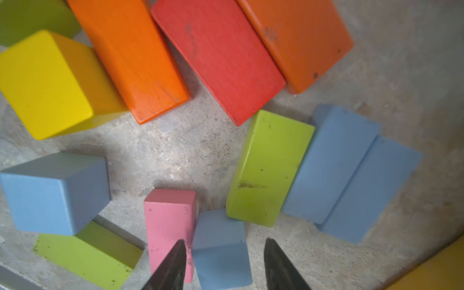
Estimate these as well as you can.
Operator: Can you confirm the green block at (269, 165) lies to the right of the end effector?
Robot: yep
Operator: depth from camera for the small blue block at (221, 261)
In cm, please. Roughly is fine. Number only.
Robot: 9
Operator: Does the direction the gripper faces take it within 2 cm of the pink block at (168, 221)?
Robot: nope
Operator: Please tell me the depth of the green block at (269, 165) as seen from the camera. In cm, please. Roughly is fine. Number only.
Robot: 9
